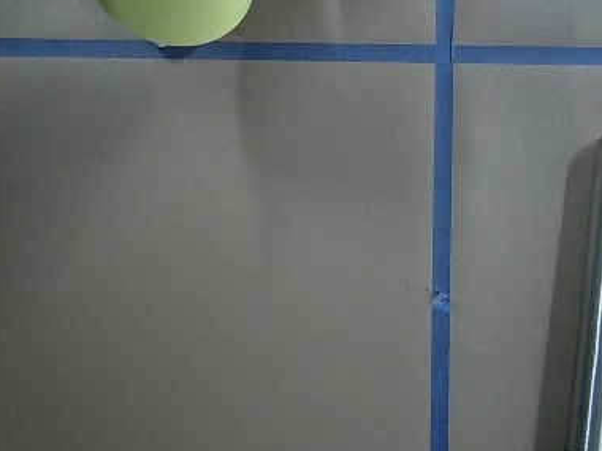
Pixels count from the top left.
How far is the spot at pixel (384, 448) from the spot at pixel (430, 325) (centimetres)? 7.2 centimetres
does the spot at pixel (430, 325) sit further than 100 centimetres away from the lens no
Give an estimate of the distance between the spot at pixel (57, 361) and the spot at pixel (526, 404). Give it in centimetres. 25.4 centimetres
